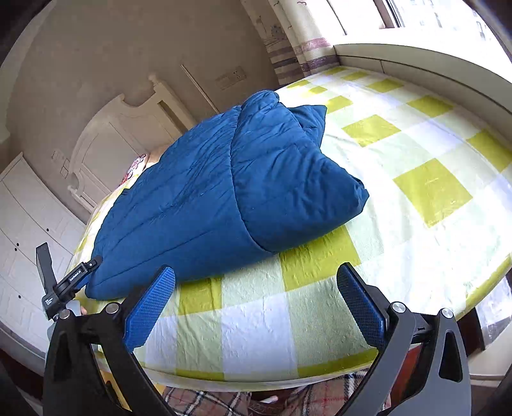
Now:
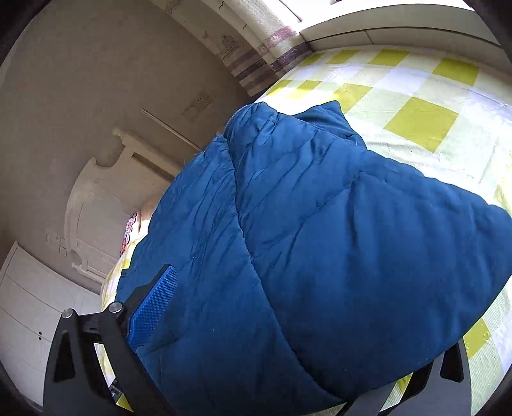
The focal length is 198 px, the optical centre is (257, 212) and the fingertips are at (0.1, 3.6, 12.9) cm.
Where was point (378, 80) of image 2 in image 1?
[362, 99]
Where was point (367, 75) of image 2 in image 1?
[358, 94]
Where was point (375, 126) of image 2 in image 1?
[337, 126]
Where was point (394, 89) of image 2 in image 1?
[367, 107]
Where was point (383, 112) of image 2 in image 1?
[349, 119]
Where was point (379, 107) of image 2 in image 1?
[348, 116]
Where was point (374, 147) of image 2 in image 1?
[327, 137]
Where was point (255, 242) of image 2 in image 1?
[235, 162]
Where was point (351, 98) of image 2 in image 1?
[336, 106]
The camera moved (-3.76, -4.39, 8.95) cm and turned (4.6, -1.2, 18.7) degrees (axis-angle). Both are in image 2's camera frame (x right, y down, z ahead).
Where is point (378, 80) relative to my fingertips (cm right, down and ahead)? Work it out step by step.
In image 1: (362, 99)
Lens distortion: too large to triangulate
Depth ≈ 16.5 cm
Right of the camera ≈ 14.6 cm
Down from the camera ≈ -15.9 cm
Offset = (right, down, depth) - fingertips = (14.6, -15.9, 16.5) - (0.1, 3.6, 12.9) = (14.5, -19.5, 3.6) cm
Between the fingers? no
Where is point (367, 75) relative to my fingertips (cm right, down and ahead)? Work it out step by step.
In image 1: (358, 94)
Lens distortion: too large to triangulate
Depth ≈ 18.3 cm
Right of the camera ≈ 14.4 cm
Down from the camera ≈ -18.1 cm
Offset = (right, down, depth) - fingertips = (14.4, -18.1, 18.3) - (0.1, 3.6, 12.9) = (14.3, -21.7, 5.4) cm
Between the fingers? no
